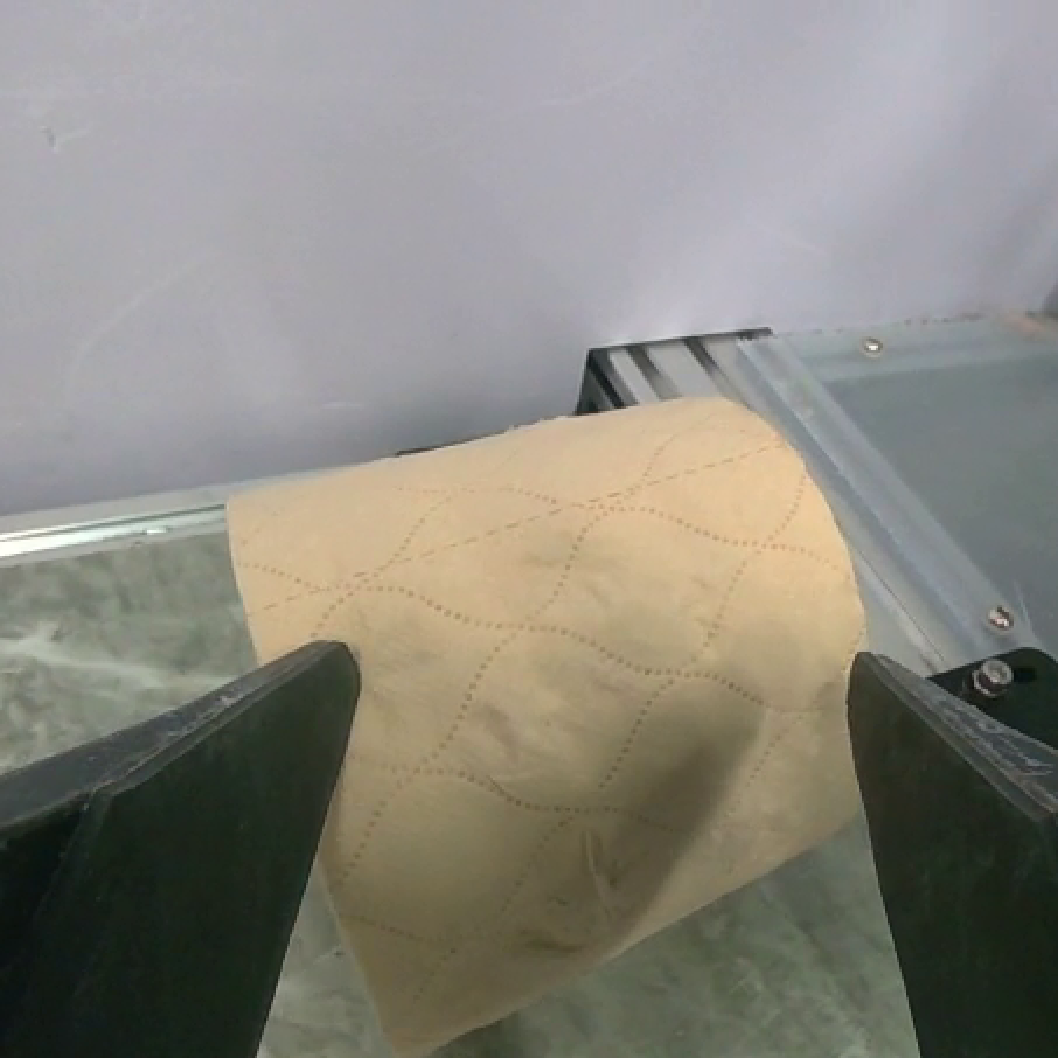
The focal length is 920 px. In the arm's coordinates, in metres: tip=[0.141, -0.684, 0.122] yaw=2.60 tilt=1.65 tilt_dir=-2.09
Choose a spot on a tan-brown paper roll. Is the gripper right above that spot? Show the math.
Tan-brown paper roll: pixel (596, 613)
Spot straight below the gripper: (631, 714)
Gap right in the picture: about -0.008 m
Gap up in the picture: about 0.014 m
Picture right, in the arm's axes = (cos(yaw), sin(yaw)) = (cos(2.60), sin(2.60)) = (-0.857, 0.516)
Picture up, in the arm's axes = (-sin(yaw), cos(yaw)) = (-0.516, -0.857)
Move = gap right * picture right + gap up * picture up = -0.008 * (-0.857, 0.516) + 0.014 * (-0.516, -0.857) = (0.000, -0.016) m
Target = tip + move = (0.141, -0.684) + (0.000, -0.016) = (0.141, -0.700) m
Distance to move = sqrt(0.000^2 + (-0.016)^2) = 0.016 m
Lined up (within 0.02 m)? 0.016 < 0.02, so yes
